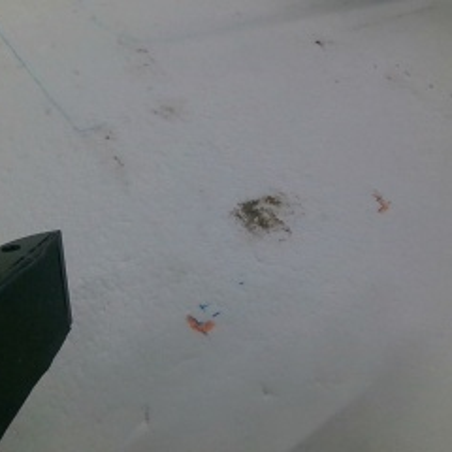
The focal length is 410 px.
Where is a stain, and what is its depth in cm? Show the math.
Location: (257, 211)
Edges: (234, 216), (283, 213)
Size in pixels = sqrt((283 - 234)**2 + (216 - 213)**2) = 49 px
True size ~ 2.0 cm
Depth = focal length * true size / size in pixels = 410 * 2.0 / 49 = 16.7 cm
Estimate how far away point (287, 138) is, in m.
0.196
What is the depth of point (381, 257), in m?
0.159
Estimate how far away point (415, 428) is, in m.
0.119
